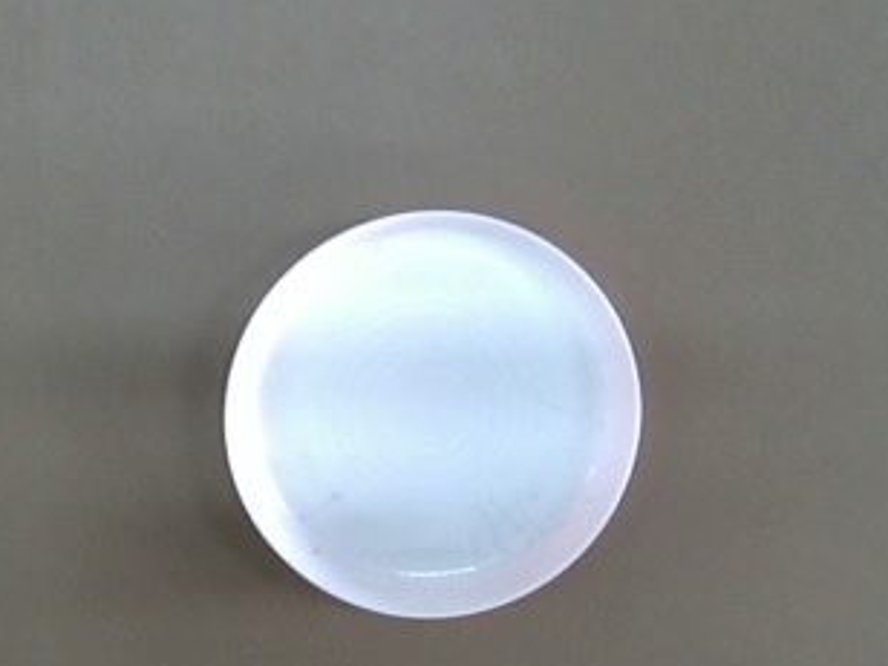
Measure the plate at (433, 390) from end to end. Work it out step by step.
Actual size ≈ 18.4 cm
Edge pixels: (226, 415), (638, 415)
Apparent size = 638 - 226 = 412 px
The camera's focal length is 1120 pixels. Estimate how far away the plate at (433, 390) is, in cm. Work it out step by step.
Distance = focal length × actual size / apparent size = 1120 × 18.4 / 412 = 50.0 cm
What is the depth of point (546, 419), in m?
0.512
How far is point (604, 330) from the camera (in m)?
0.494
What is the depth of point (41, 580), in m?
0.523
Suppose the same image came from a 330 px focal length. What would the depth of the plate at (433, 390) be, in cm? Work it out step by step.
Distance = focal length × actual size / apparent size = 330 × 18.4 / 412 = 14.7 cm
